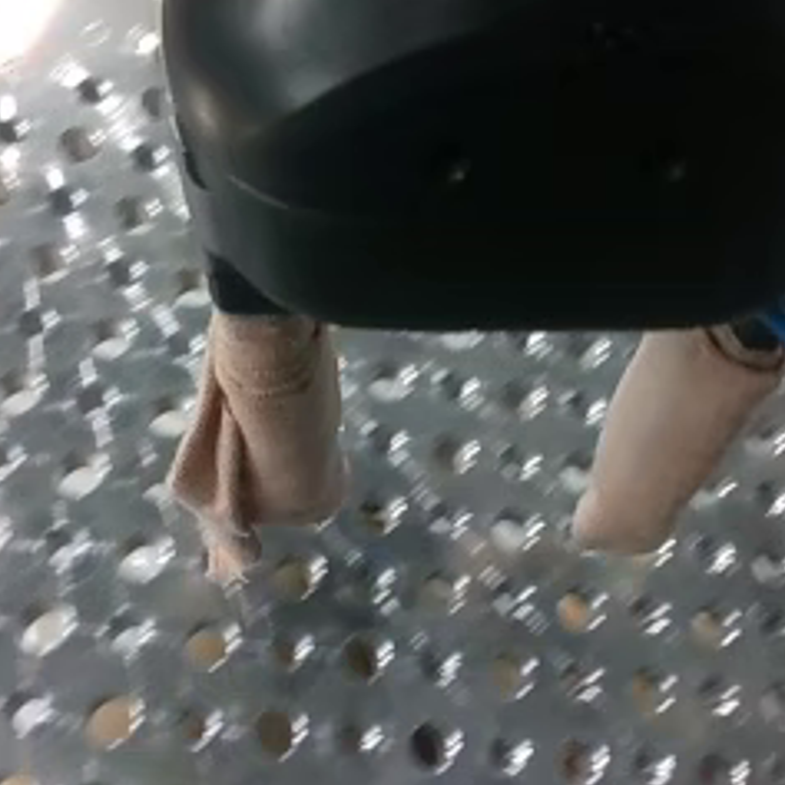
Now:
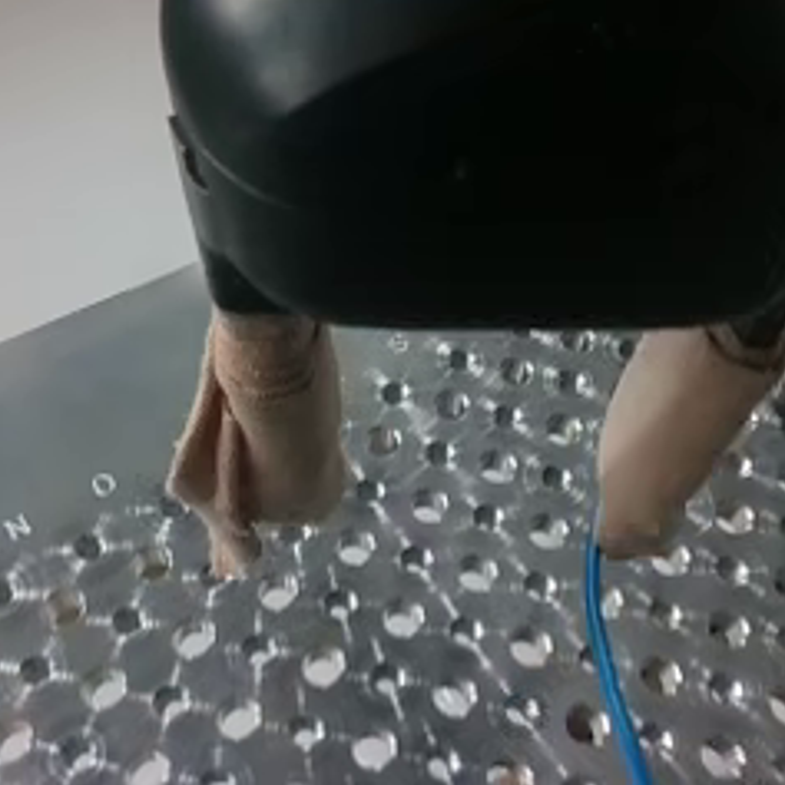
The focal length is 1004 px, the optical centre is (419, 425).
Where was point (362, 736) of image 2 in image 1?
[67, 461]
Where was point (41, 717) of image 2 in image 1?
out of view
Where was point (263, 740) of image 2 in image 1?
out of view
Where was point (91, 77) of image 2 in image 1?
out of view
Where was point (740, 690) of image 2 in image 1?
[470, 388]
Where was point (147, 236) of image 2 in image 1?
out of view
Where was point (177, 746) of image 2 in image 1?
out of view
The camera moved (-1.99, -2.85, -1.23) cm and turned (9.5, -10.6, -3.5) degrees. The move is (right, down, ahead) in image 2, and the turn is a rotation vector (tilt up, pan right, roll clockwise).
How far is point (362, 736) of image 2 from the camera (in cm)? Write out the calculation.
Same point in image 1: (67, 461)
Lens distortion: small
With the camera's turn undone = (67, 461) rotated by (-9.5, 10.6, 3.5) degrees = (254, 609)
Disparity in y = 609 − 736 = -127 px
Pixels from centre = 609 − 425 = 184 px
Depth = (focal length × move down − pixels from centre × move ahead) / disparity = (1004 × (-2.85) − 184 × (-1.23)) / (-127) = (-2861.4 − (-226.32)) / (-127) = -2635.08 / (-127) = 20.7 cm
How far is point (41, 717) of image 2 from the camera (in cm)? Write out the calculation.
Same point in image 1: out of view, so can't triangulate
Depth by eye ≈ 20.6 cm
